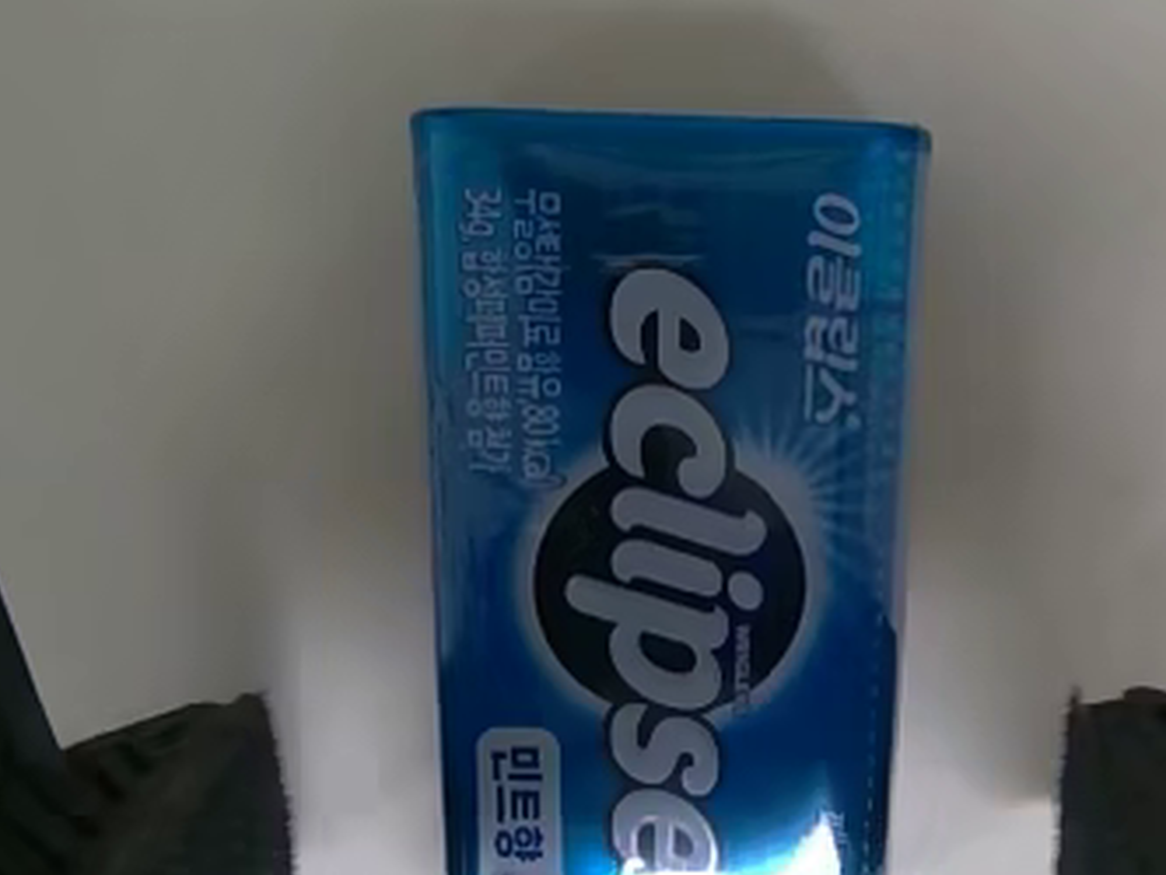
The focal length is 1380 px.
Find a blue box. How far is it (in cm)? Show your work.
Position in the image: (667, 299)
Opposite edges: (434, 573), (896, 588)
Size in pixels = sqrt((896 - 434)^2 + (588 - 573)^2) = 462 px
True size ≈ 3.7 cm
Distance from the camera = focal length * true size / size in pixels = 1380 * 3.7 / 462 = 11.1 cm
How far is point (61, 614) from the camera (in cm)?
12.9
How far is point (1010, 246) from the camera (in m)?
0.125
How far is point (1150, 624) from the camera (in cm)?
13.7
